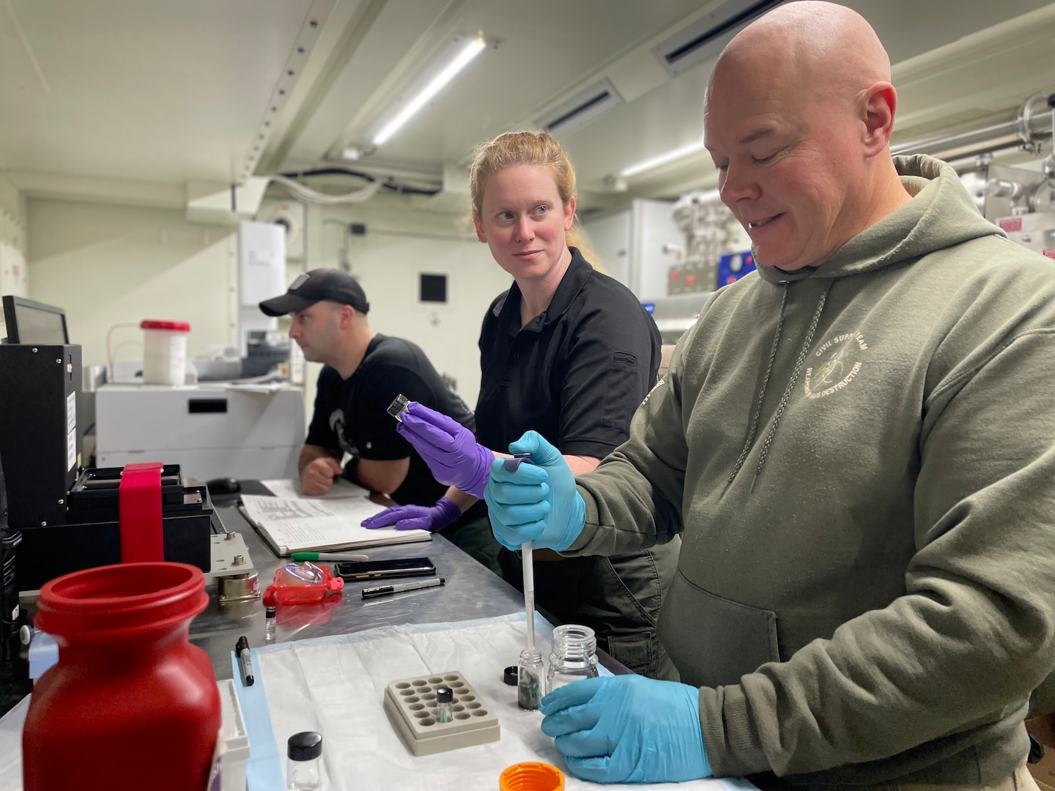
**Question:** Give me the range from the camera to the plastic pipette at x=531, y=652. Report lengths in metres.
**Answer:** 0.853

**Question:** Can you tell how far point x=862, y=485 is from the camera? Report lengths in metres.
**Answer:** 0.798

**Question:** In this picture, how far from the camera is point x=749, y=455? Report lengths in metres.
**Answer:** 0.889

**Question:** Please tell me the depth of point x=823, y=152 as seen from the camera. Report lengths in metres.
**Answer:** 0.846

